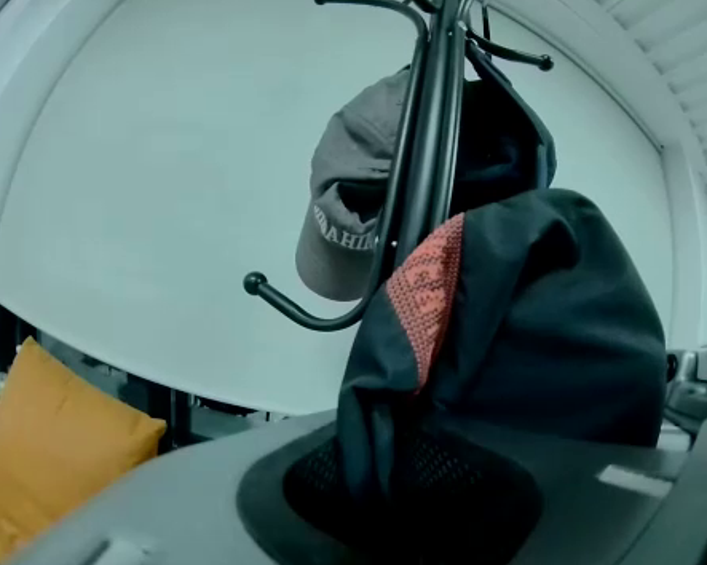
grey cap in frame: Yes
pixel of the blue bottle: Blue bottle not visible
